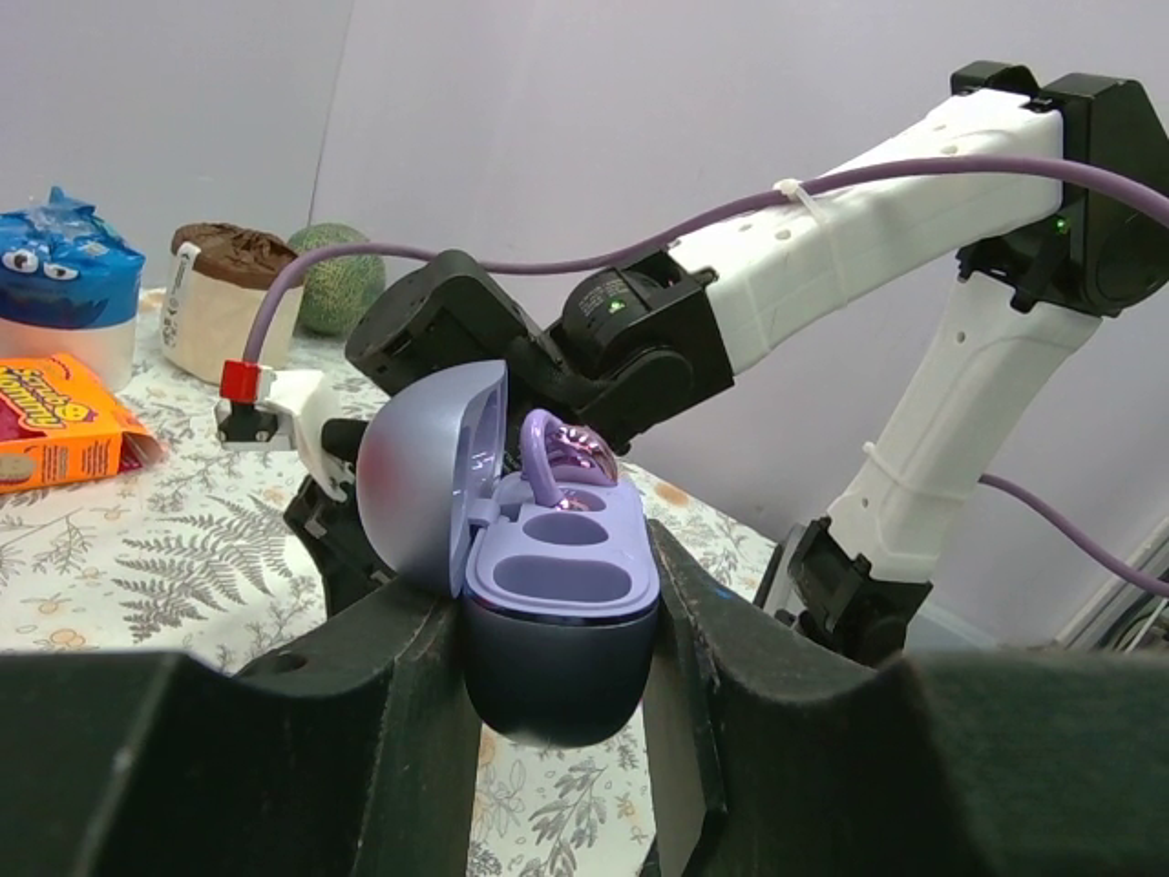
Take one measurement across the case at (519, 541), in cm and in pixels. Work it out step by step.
True size ≈ 5.6 cm
Edges: (419, 382), (629, 716)
Apparent size = √((629 − 419)² + (716 − 382)²) = 395 px
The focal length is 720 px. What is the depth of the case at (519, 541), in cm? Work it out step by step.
Depth = focal length × true size / apparent size = 720 × 5.6 / 395 = 10.2 cm
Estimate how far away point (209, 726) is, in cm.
3.9
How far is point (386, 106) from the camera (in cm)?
87.6
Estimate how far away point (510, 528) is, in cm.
11.0
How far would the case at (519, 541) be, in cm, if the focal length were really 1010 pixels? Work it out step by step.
Depth = focal length × true size / apparent size = 1010 × 5.6 / 395 = 14.3 cm
